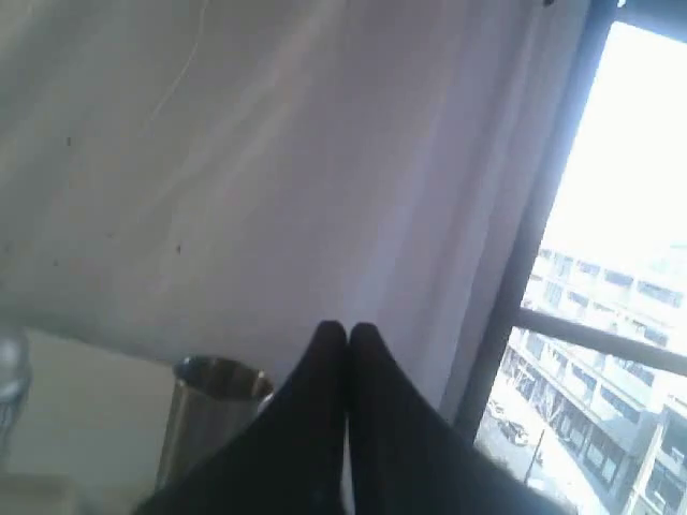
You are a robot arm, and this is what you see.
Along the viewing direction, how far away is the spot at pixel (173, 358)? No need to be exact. 79 centimetres
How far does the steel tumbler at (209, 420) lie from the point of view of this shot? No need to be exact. 43 centimetres
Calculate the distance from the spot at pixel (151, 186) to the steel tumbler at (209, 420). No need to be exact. 45 centimetres
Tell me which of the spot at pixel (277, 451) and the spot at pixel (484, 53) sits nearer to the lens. the spot at pixel (277, 451)
